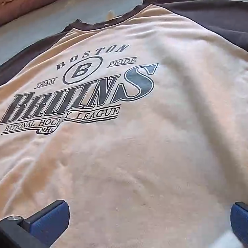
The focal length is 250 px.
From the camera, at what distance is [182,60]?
0.826 ft

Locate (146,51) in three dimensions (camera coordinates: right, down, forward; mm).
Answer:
(27, -92, 309)

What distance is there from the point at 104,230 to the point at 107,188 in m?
0.03

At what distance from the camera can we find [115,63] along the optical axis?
1.024ft

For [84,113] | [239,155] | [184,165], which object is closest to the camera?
[239,155]

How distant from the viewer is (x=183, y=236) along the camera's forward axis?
0.439 ft

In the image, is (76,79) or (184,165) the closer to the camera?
(184,165)

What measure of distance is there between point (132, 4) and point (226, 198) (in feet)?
1.52

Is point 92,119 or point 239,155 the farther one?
point 92,119

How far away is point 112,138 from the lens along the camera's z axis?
0.22 meters

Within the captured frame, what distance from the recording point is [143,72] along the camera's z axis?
0.27m

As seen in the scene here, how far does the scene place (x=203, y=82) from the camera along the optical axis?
0.21m

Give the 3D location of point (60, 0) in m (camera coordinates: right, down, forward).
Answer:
(-0.254, -0.484, 0.881)

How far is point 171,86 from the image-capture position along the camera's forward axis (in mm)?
236

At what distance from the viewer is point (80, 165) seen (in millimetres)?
210

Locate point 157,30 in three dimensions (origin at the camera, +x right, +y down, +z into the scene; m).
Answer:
(0.044, -0.131, 0.333)

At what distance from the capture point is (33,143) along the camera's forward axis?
0.26 meters

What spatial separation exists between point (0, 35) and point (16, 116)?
710 millimetres

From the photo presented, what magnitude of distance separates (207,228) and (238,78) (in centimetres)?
13.6

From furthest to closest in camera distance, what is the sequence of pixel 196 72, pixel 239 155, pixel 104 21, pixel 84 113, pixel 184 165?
pixel 104 21 → pixel 84 113 → pixel 196 72 → pixel 184 165 → pixel 239 155

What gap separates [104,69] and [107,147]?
0.443 feet

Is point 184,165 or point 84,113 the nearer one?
point 184,165

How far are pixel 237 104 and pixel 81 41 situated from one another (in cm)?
31.8
